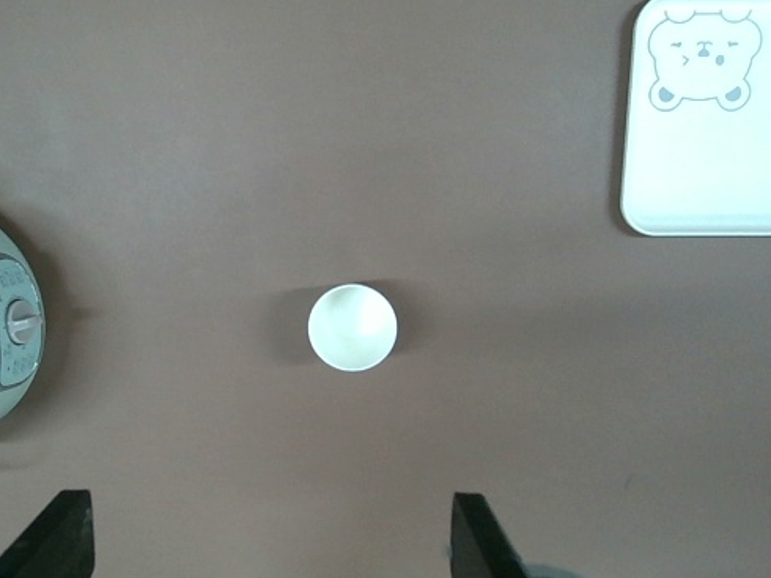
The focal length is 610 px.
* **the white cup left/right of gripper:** right
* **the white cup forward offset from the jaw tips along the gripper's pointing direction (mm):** 442
